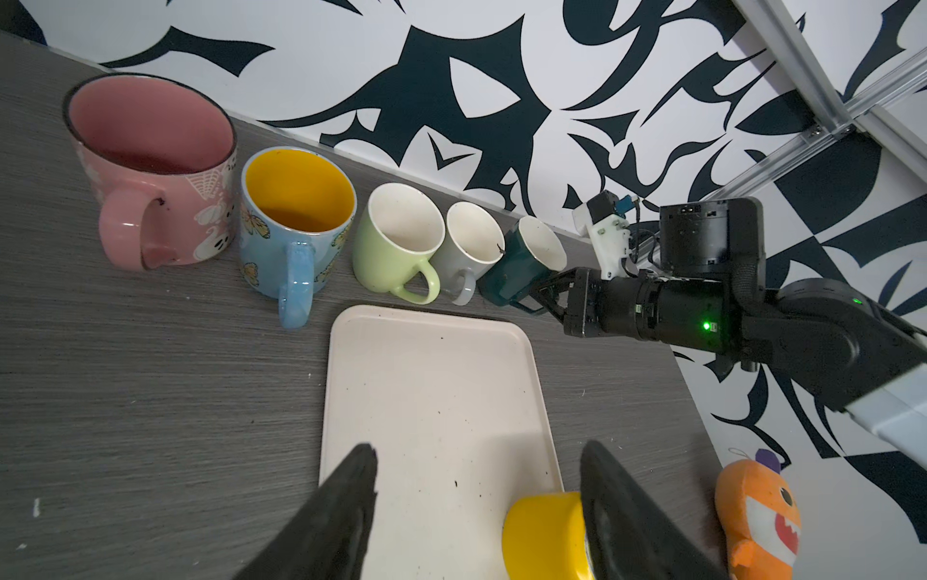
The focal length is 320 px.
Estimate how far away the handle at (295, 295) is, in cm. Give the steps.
True size ~ 7.0 cm
Edges: (292, 328), (300, 242)
Apparent size = sqrt((300 - 292)**2 + (328 - 242)**2) = 86 px
Depth = focal length * true size / apparent size = 320 * 7.0 / 86 = 26.0 cm
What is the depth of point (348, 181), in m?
0.29
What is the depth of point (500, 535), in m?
0.33
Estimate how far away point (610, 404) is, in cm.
52.1
